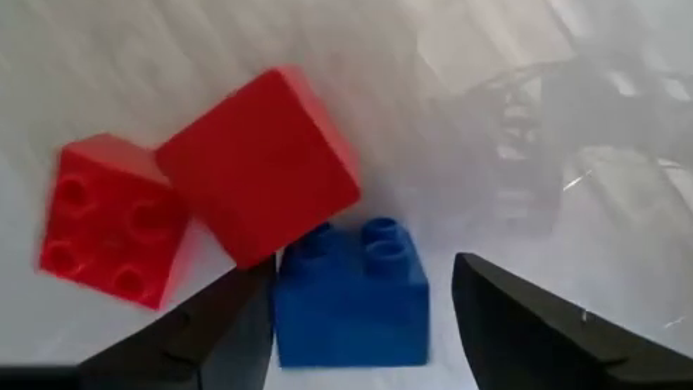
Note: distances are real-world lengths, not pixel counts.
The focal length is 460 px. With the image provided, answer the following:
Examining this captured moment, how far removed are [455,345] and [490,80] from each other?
0.246 ft

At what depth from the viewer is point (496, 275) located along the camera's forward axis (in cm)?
9.3

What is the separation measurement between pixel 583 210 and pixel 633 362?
70 mm

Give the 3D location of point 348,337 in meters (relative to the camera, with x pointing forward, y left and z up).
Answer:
(0.096, 0.000, -0.030)

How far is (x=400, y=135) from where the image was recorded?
0.117 m

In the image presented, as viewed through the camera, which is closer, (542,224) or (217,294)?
(217,294)

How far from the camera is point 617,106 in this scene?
115 mm

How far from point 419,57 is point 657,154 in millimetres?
65

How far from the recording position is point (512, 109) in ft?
0.378

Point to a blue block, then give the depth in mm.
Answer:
[350,293], 93 mm

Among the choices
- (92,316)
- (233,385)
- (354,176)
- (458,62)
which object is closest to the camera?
(233,385)

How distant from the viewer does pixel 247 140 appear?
86 mm

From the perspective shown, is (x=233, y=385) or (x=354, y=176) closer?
(x=233, y=385)

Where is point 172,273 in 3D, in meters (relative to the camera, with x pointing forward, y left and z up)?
(0.105, 0.041, -0.018)

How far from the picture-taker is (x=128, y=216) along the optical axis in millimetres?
97

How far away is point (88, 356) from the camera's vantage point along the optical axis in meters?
0.138

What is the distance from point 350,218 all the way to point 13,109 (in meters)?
0.094

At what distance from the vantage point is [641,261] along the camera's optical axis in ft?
0.415
